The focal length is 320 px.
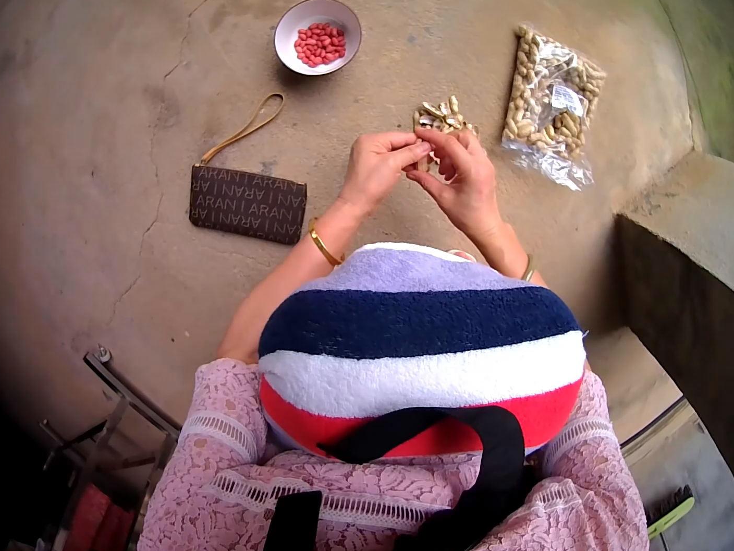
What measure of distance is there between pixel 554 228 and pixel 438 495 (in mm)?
521

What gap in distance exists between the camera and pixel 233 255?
1.753ft

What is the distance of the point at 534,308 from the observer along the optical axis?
18.4 centimetres

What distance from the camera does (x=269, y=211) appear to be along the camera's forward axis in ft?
1.58

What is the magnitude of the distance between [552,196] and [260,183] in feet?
1.64

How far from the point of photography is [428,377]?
16.6cm

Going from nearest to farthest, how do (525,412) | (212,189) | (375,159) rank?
(525,412)
(375,159)
(212,189)

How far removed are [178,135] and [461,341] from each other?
1.701ft

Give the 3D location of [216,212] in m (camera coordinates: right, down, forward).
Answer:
(-0.244, -0.101, 0.475)

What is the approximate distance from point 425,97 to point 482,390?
1.364ft

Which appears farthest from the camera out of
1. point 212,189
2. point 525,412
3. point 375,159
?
point 212,189

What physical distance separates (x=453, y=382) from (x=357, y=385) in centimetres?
5.2

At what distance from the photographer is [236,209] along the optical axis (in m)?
0.47

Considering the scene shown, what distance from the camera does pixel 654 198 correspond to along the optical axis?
0.44m

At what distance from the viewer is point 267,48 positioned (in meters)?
0.37

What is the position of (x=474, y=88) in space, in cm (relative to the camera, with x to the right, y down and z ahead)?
(16.6, -28.5, 41.2)

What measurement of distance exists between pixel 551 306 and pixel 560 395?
0.06m

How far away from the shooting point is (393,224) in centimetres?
51.8

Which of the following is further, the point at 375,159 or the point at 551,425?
the point at 375,159

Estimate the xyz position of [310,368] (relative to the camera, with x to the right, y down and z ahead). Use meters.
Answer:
(-0.031, 0.051, 0.169)

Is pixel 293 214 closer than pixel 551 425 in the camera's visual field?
No

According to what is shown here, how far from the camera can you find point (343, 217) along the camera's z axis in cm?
31.6

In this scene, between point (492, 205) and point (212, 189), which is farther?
point (212, 189)
